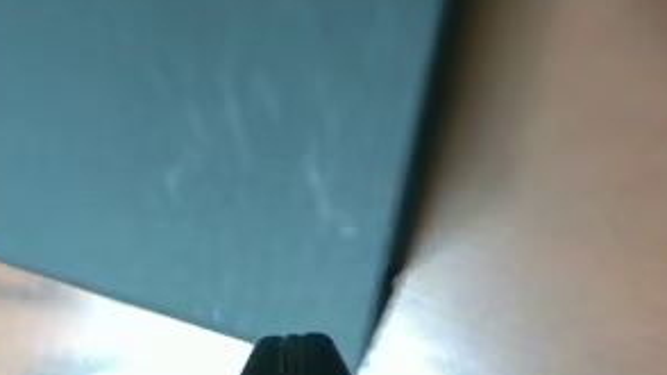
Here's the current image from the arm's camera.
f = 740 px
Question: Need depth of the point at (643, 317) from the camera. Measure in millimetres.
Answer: About 243 mm from the camera.

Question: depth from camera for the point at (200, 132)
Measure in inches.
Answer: The camera is 7.0 in from the point at (200, 132).

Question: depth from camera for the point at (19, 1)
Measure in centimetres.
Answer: Looks like 18.3 cm.

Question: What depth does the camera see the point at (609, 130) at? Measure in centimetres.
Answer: I'd say 23.7 cm.

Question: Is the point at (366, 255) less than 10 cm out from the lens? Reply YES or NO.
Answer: NO.

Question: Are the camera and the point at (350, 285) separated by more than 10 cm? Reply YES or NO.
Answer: YES.

